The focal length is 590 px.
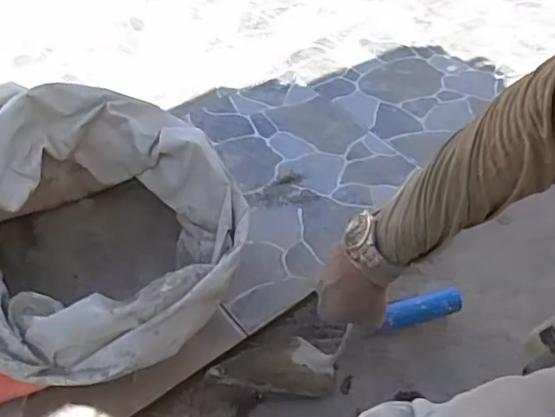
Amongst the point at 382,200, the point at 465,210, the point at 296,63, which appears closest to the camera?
the point at 465,210

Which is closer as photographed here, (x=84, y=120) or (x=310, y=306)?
(x=84, y=120)

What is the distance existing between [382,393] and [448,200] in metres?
0.302

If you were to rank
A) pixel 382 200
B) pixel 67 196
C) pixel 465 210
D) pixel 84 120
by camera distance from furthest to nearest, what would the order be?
pixel 382 200, pixel 67 196, pixel 84 120, pixel 465 210

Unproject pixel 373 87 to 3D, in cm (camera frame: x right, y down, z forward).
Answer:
(17.6, -22.2, 107.7)

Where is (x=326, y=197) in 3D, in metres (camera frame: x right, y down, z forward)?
(0.074, -0.016, 0.886)

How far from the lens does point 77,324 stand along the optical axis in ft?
1.691

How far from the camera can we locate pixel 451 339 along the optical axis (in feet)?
2.484

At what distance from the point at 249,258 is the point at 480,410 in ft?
1.774

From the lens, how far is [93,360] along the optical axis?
523mm

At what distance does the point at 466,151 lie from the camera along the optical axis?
0.479 m

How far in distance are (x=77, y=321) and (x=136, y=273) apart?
18.7 cm

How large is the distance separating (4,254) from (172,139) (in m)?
0.245

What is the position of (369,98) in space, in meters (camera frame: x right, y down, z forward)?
(0.166, -0.198, 1.060)

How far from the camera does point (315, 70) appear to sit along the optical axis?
1.102m

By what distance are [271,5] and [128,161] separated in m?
0.696

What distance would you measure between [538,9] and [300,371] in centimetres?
103.6

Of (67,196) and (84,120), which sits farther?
(67,196)

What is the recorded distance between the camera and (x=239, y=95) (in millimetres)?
1031

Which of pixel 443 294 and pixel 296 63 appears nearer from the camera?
pixel 443 294

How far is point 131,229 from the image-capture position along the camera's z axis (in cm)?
75.1

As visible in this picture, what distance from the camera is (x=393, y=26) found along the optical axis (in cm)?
121.9

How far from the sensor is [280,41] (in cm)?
114.2
